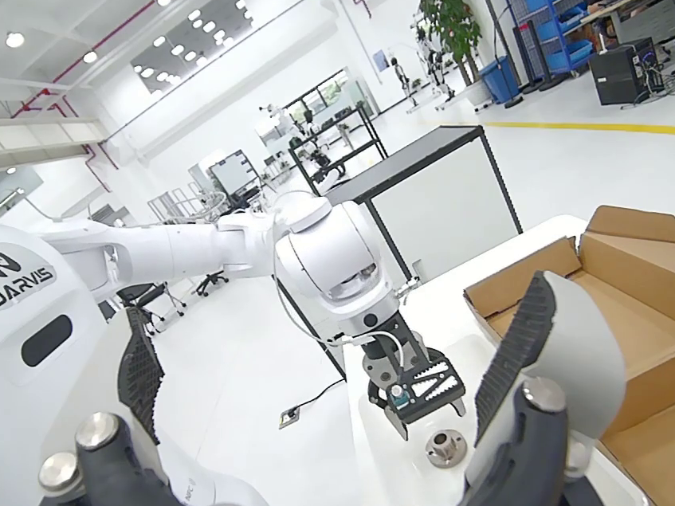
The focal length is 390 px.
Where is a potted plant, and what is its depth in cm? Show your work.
Location: (447, 15)
Opposite edges: (439, 38), (472, 17)
Apparent size = sqrt((472 - 439)^2 + (38 - 17)^2) = 39 px
Physical size: about 42.8 cm
Distance from the camera = focal length * physical size / apparent size = 390 * 42.8 / 39 = 428.0 cm
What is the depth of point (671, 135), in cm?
225.6
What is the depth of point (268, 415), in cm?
211.2
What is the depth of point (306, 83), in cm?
607.3
